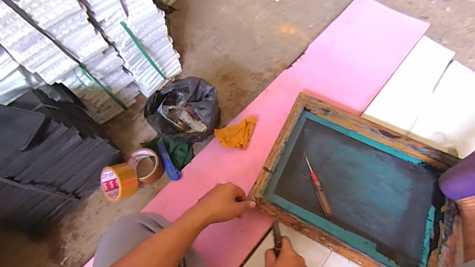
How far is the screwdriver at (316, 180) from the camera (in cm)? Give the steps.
Edge pixels: (303, 152), (331, 216)
True size across the view: about 18.2 cm
Size in pixels = sqrt((331 - 303)^2 + (216 - 152)^2) = 70 px
Focal length: about 220 px
Distance from the camera = focal length * true size / size in pixels = 220 * 18.2 / 70 = 57.2 cm
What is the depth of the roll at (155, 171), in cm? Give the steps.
Edge pixels: (136, 149), (156, 181)
True size across the view: about 10.1 cm
Size in pixels = sqrt((156 - 136)^2 + (181 - 149)^2) = 38 px
Distance from the camera = focal length * true size / size in pixels = 220 * 10.1 / 38 = 58.5 cm
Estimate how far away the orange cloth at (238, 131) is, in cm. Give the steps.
Edge pixels: (214, 135), (257, 119)
True size across the view: about 13.2 cm
Size in pixels = sqrt((257 - 214)^2 + (135 - 119)^2) = 46 px
Distance from the camera = focal length * true size / size in pixels = 220 * 13.2 / 46 = 63.1 cm
